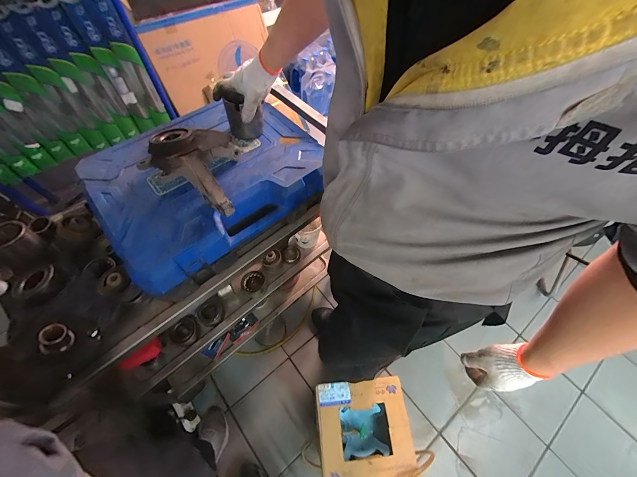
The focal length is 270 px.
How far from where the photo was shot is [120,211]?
58.2cm

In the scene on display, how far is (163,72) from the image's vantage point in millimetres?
1532

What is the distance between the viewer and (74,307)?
573mm

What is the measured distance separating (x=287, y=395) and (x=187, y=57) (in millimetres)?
1910

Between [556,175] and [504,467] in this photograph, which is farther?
[504,467]

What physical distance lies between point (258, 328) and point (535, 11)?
118.4cm

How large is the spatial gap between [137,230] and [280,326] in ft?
2.91

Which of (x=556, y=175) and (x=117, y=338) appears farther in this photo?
(x=117, y=338)

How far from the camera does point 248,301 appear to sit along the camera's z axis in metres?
0.89

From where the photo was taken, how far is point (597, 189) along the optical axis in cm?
15.2

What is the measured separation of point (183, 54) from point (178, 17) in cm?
18.7

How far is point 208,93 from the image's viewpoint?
5.708ft

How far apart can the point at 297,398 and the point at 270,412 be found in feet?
0.41

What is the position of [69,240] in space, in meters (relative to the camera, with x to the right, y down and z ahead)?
(-0.603, 0.004, 0.661)

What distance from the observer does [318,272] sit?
1.25 metres

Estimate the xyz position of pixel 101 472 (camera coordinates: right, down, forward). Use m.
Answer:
(-0.369, 0.399, 0.464)

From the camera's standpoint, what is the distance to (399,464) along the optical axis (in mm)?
711

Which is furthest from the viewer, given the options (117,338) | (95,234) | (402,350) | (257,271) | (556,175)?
(257,271)

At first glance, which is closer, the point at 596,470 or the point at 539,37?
the point at 539,37

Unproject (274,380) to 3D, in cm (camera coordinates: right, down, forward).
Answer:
(-19.6, 62.9, 121.2)

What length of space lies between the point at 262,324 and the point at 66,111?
1.28 meters

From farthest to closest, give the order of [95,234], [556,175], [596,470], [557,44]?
[596,470], [95,234], [556,175], [557,44]

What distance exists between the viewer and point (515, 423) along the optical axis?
1143 millimetres
